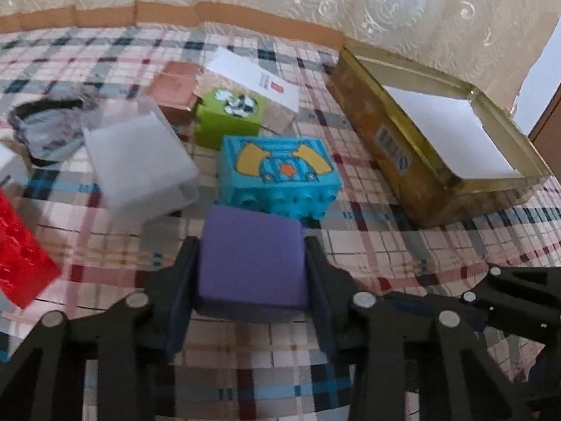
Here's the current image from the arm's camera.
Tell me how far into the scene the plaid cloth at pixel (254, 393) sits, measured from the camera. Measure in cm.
10.2
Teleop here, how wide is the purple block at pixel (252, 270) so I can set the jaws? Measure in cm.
3.7
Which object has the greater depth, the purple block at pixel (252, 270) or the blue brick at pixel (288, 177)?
blue brick
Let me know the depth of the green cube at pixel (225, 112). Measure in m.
0.183
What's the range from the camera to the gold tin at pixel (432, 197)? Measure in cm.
17.4
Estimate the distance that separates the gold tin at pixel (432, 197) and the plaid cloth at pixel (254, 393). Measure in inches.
6.5
